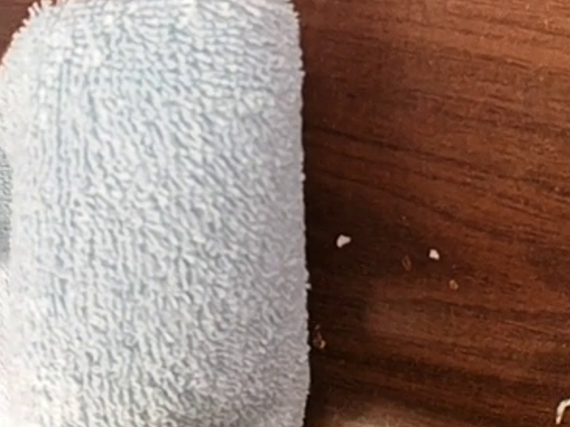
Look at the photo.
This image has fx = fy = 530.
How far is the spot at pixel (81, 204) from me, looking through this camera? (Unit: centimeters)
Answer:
Roughly 7.5 cm.
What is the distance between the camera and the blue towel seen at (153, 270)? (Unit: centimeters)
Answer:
Roughly 7.7 cm.
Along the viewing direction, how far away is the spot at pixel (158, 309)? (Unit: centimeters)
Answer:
Roughly 7.8 cm.
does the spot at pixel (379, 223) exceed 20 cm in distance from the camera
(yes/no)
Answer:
No.
